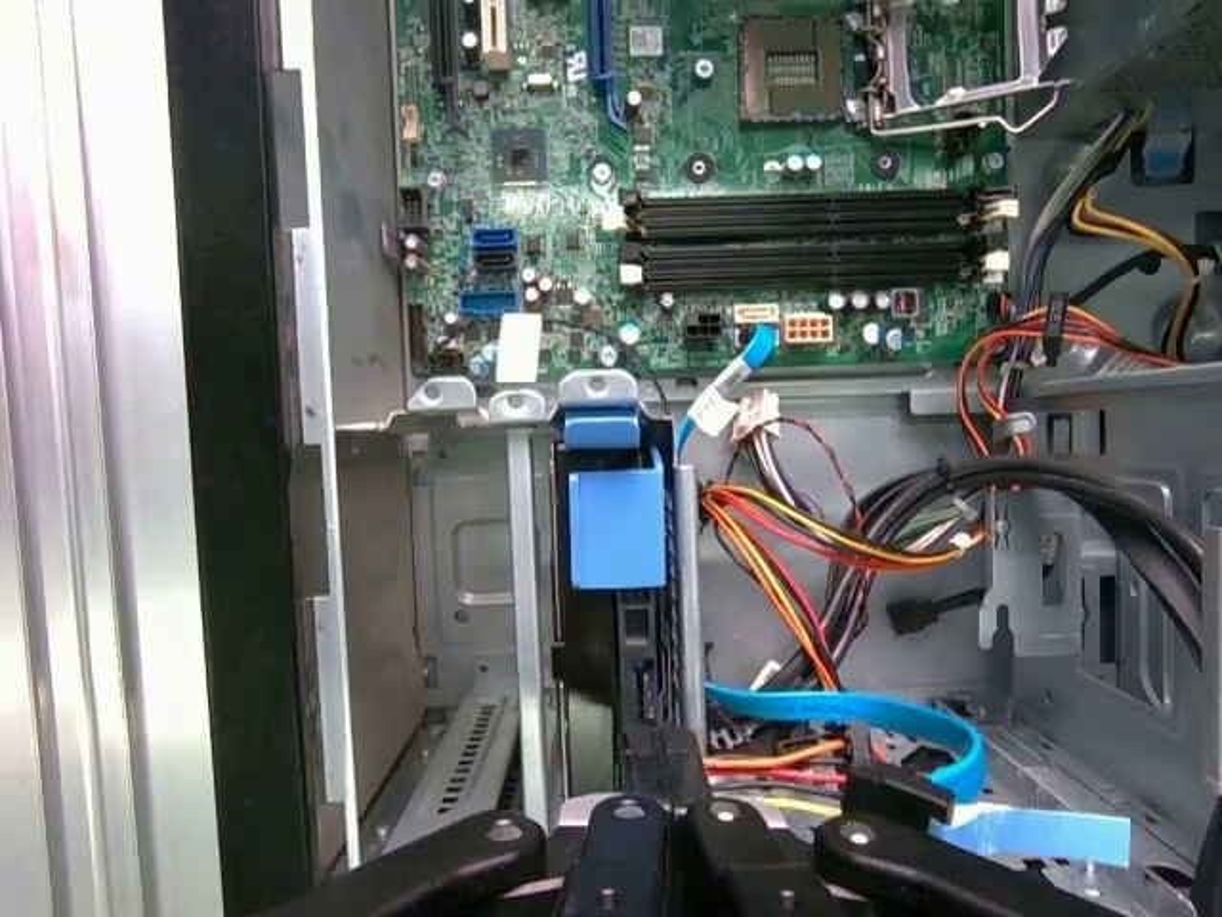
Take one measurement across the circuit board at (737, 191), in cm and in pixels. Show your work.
Real size ≈ 22.3 cm
Edges: (401, 191), (969, 191)
Apparent size = 969 - 401 = 568 px
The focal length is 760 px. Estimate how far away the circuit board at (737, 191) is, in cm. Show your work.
Depth = focal length · real size / apparent size = 760 · 22.3 / 568 = 29.8 cm
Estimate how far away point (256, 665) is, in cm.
15.3
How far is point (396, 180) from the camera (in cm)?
30.0
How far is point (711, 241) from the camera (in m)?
0.300
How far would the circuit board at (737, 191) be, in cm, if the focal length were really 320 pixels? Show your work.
Depth = focal length · real size / apparent size = 320 · 22.3 / 568 = 12.6 cm
